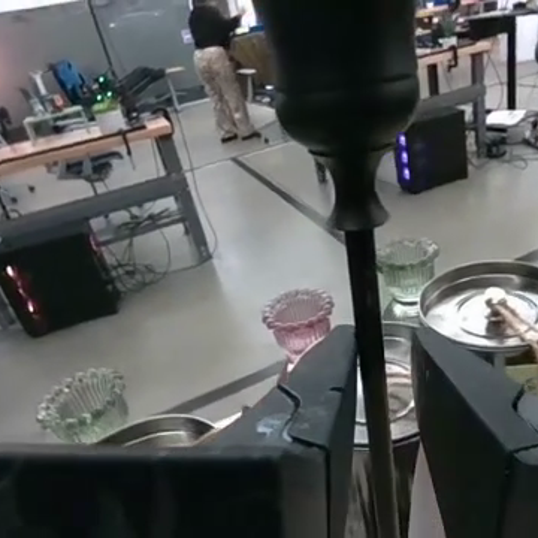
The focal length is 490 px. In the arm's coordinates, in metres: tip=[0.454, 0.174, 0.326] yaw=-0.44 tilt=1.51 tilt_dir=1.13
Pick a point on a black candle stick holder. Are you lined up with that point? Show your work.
Black candle stick holder: at (345, 105)
Where the gripper would land if it went straight down: (384, 356)
Offset right in the image ≈ -0.004 m
Offset up in the image ≈ -0.006 m, after correcting for the viewing angle (in raw pixels, the point is above the landing spot)
Image right, in the arm's axes = (cos(yaw), sin(yaw)) = (cos(-0.44), sin(-0.44)) = (0.905, -0.426)
Image up, in the arm's axes = (-sin(yaw), cos(yaw)) = (0.426, 0.905)
Move = offset right × image right + offset up × image up = -0.004 × (0.905, -0.426) + (-0.006) × (0.426, 0.905) = (-0.006, -0.004) m
New position = tip + move = (0.454, 0.174) + (-0.006, -0.004) = (0.448, 0.170) m
Distance to move = √((-0.006)² + (-0.004)²) = 0.007 m
Lined up (within 0.02 m)? 0.007 < 0.02, so yes
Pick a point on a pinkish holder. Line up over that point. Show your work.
Pinkish holder: at (299, 323)
Where the gripper would land if it went straight down: (384, 356)
Offset right in the image ≈ -0.037 m
Offset up in the image ≈ 0.133 m
Image right, in the arm's axes = (cos(yaw), sin(yaw)) = (cos(-0.44), sin(-0.44)) = (0.905, -0.426)
Image up, in the arm's axes = (-sin(yaw), cos(yaw)) = (0.426, 0.905)
Move = offset right × image right + offset up × image up = -0.037 × (0.905, -0.426) + 0.133 × (0.426, 0.905) = (0.023, 0.136) m
New position = tip + move = (0.454, 0.174) + (0.023, 0.136) = (0.477, 0.310) m
Distance to move = √(0.023² + 0.136²) = 0.138 m
Already lined up (within 0.02 m)? 0.138 ≥ 0.02, so no
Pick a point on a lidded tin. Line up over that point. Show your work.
Lidded tin: at (502, 316)
Where the gripper would land if it went straight down: (384, 356)
Offset right in the image ≈ 0.064 m
Offset up in the image ≈ 0.114 m
Image right, in the arm's axes = (cos(yaw), sin(yaw)) = (cos(-0.44), sin(-0.44)) = (0.905, -0.426)
Image up, in the arm's axes = (-sin(yaw), cos(yaw)) = (0.426, 0.905)
Move = offset right × image right + offset up × image up = 0.064 × (0.905, -0.426) + 0.114 × (0.426, 0.905) = (0.106, 0.076) m
New position = tip + move = (0.454, 0.174) + (0.106, 0.076) = (0.560, 0.250) m
Distance to move = √(0.106² + 0.076²) = 0.130 m
Already lined up (within 0.02 m)? 0.130 ≥ 0.02, so no
